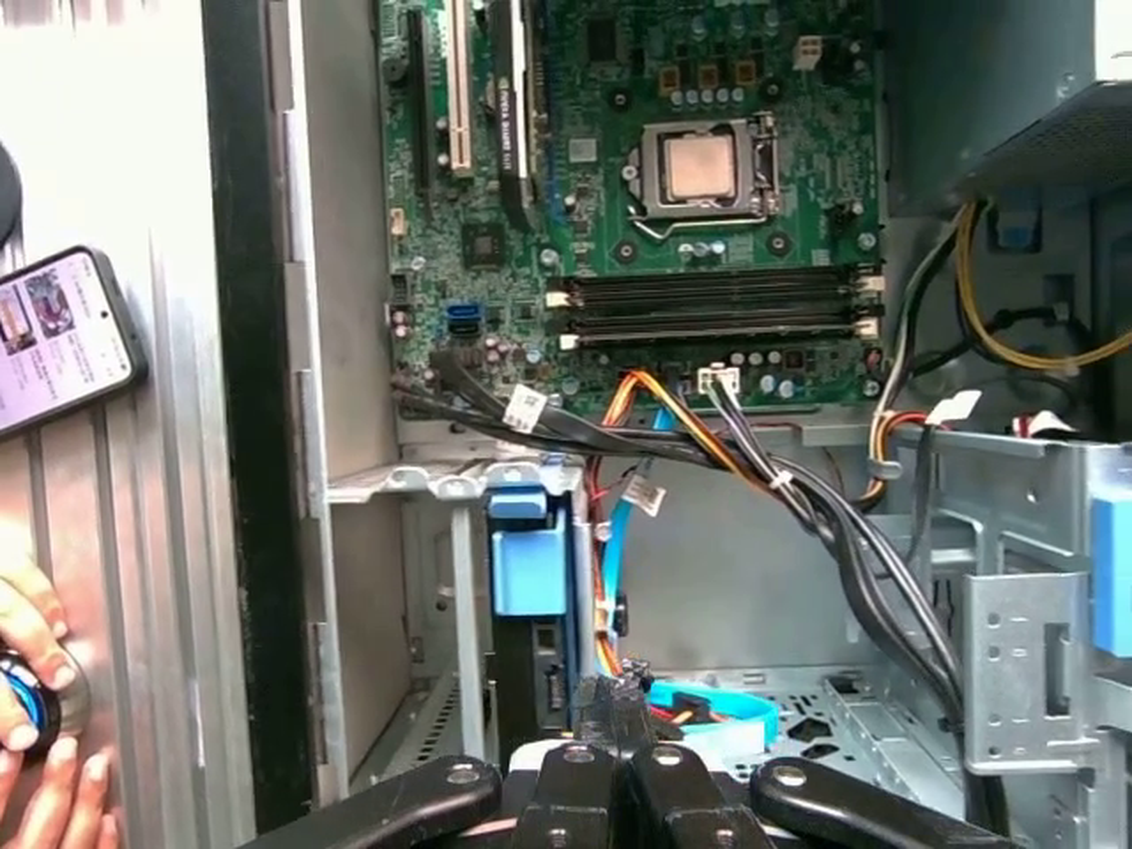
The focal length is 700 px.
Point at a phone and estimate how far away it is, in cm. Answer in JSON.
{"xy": [62, 338], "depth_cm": 37.0}
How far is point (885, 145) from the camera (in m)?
0.34
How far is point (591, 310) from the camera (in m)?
0.34
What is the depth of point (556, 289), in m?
0.33
